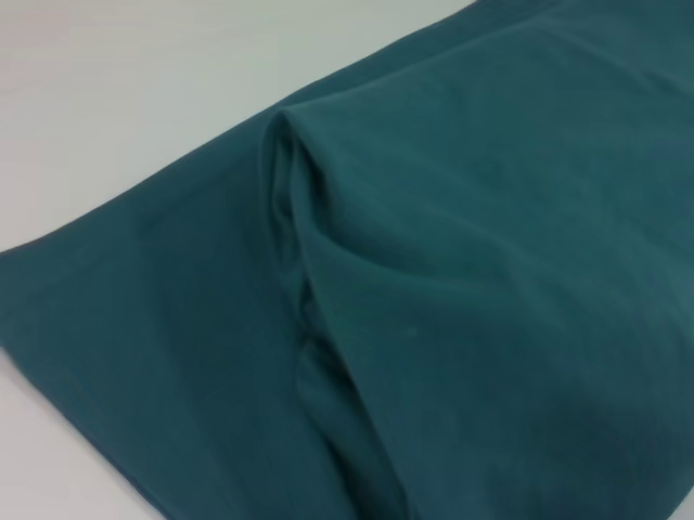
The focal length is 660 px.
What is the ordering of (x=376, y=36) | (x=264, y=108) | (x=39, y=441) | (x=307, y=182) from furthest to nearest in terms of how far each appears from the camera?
(x=376, y=36)
(x=264, y=108)
(x=307, y=182)
(x=39, y=441)

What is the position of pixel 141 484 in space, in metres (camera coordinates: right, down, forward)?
(-0.060, 0.067, 0.201)

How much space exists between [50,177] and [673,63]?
0.33 meters

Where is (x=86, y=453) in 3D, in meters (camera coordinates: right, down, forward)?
(-0.078, 0.058, 0.205)

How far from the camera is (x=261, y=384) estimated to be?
22.9cm

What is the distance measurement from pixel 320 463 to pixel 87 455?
72mm

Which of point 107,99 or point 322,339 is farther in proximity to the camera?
point 107,99

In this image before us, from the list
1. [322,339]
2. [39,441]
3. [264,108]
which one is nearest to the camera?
[39,441]

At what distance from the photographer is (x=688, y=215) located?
0.988ft

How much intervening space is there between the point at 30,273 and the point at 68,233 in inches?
0.87

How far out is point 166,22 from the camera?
363 mm

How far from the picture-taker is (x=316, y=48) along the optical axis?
35.5 cm

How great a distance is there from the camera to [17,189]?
0.907 feet

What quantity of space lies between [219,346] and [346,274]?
0.06 meters

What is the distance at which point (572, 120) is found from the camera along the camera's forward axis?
336 millimetres

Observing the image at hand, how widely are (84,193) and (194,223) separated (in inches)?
1.92

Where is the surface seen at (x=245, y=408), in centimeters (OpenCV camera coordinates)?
(-3.1, 4.9, 22.3)

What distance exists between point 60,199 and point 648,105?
29.1 centimetres

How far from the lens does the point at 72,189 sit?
0.912 feet

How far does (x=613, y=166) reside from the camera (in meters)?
0.32

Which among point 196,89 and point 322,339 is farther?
point 196,89

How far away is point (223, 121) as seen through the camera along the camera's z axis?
0.31 m

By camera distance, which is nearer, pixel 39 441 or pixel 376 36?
pixel 39 441
